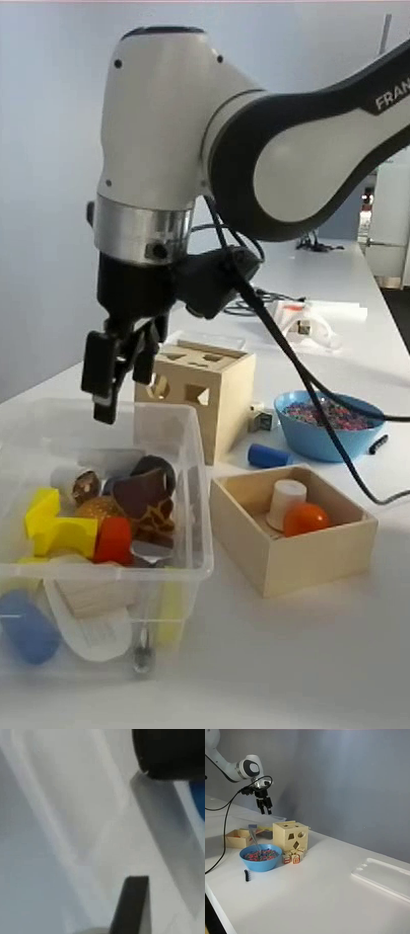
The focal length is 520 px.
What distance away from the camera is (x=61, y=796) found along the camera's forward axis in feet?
1.117

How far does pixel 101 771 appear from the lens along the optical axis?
322 millimetres

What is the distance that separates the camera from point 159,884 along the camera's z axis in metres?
0.349

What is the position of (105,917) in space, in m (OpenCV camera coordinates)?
(0.003, 0.062, 0.380)

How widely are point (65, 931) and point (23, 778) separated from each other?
0.418 ft

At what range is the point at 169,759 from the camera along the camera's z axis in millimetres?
249

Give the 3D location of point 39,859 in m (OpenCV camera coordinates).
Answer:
(-0.042, 0.019, 0.371)

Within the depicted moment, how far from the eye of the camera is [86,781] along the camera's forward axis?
0.329 m

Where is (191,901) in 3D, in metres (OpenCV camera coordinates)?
(0.050, 0.040, 0.289)

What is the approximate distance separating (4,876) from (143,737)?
18.2cm

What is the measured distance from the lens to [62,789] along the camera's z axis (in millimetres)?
337

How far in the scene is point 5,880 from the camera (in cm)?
38.9

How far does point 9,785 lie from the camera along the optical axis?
0.349 m

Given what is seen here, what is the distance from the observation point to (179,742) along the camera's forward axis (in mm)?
243
